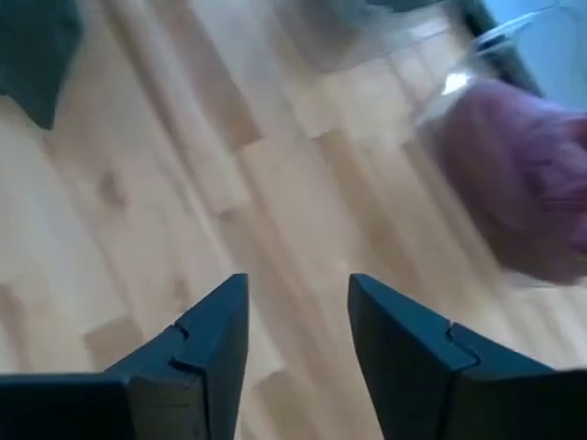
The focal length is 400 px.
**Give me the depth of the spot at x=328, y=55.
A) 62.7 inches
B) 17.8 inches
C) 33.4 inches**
B

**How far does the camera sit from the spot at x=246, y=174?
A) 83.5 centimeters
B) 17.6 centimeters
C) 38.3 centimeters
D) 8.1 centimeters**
C

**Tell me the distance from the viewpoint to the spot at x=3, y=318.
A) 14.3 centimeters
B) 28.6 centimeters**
B

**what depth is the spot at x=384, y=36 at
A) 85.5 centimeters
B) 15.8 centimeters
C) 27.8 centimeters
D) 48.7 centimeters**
D

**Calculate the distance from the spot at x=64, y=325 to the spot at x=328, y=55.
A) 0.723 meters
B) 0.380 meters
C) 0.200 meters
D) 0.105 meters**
B

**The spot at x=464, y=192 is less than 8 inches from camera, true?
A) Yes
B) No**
B

